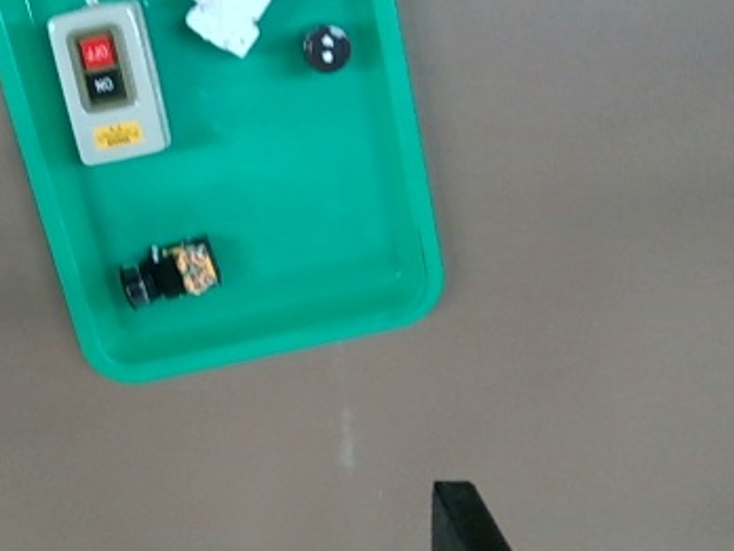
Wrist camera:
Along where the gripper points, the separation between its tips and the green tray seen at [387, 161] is 0.419 meters.
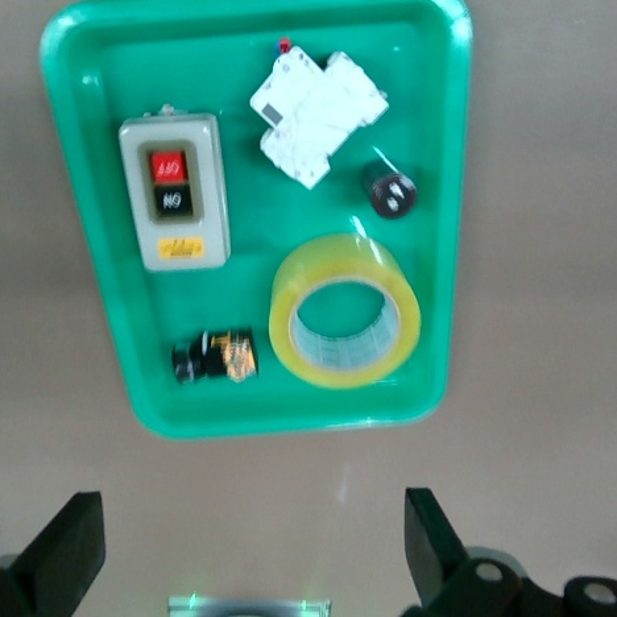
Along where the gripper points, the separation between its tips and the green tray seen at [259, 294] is 0.256 meters.
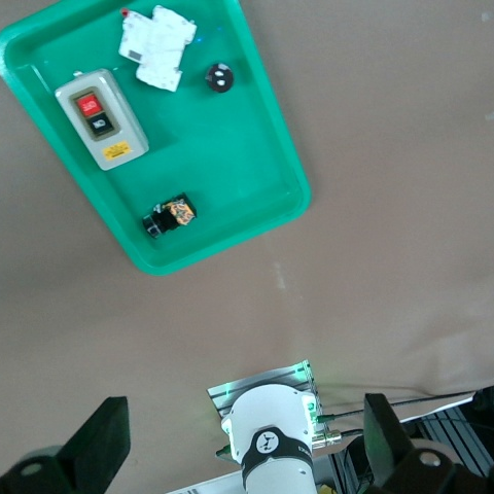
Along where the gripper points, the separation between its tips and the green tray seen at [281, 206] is 0.405 meters.
